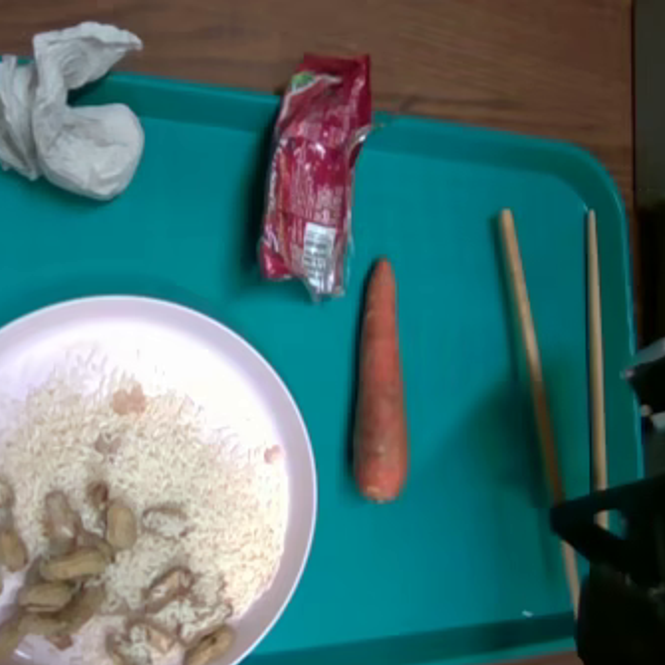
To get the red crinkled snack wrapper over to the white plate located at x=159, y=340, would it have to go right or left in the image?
Left.
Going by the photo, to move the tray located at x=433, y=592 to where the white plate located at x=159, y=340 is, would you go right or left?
Left.
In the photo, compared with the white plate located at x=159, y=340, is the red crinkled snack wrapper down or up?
Up.
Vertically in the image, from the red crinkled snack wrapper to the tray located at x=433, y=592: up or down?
Down.
